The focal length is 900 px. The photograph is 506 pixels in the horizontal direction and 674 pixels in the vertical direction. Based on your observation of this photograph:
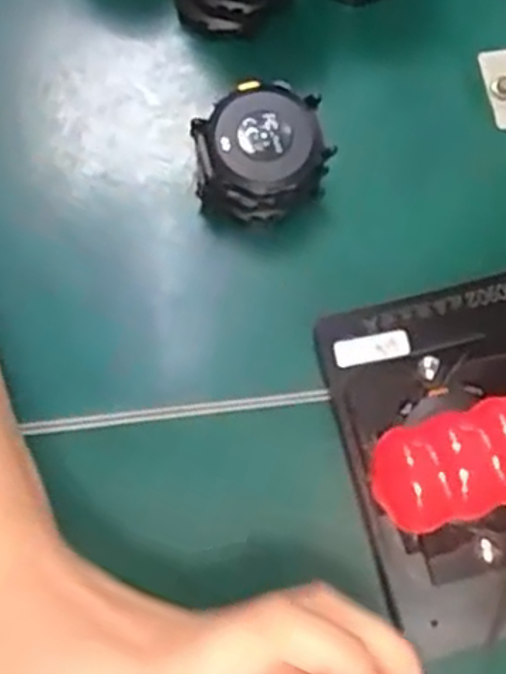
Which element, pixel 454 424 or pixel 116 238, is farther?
pixel 116 238

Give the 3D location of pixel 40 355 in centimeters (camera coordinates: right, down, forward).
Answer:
(-9.8, 0.8, 41.9)

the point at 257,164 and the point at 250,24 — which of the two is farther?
the point at 250,24

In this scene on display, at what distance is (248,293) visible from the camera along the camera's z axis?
40.4cm

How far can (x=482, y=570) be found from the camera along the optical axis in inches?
13.54

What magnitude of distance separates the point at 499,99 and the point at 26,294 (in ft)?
0.783

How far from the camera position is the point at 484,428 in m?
0.176

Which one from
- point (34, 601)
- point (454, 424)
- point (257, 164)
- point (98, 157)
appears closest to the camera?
point (454, 424)

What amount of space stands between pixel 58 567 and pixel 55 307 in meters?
0.149

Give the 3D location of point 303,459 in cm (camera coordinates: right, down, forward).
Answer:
(2.1, 5.1, 38.7)

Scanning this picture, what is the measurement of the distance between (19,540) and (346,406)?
0.431ft

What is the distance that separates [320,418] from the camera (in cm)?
38.4

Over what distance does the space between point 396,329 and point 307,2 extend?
16.9cm

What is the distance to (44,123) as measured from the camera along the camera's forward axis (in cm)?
39.7

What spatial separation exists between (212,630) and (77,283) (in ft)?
0.627

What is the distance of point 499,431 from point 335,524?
0.706ft

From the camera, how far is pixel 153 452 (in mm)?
395

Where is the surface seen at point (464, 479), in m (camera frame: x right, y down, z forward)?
(0.040, 0.027, 0.175)

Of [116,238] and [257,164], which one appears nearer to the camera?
[257,164]

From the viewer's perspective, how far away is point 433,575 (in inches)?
13.61

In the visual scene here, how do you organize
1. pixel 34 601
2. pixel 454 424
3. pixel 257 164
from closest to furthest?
pixel 454 424 → pixel 34 601 → pixel 257 164

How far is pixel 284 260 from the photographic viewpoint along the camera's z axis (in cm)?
40.6

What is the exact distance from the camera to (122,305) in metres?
0.411
